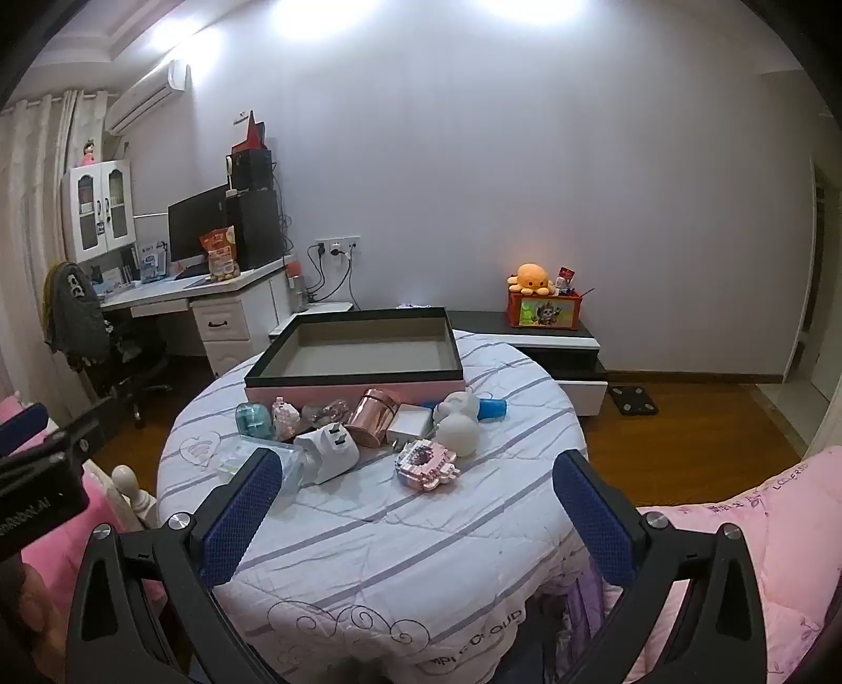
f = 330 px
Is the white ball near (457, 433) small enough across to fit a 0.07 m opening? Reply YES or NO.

YES

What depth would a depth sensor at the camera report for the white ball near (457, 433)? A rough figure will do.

Approx. 0.32 m

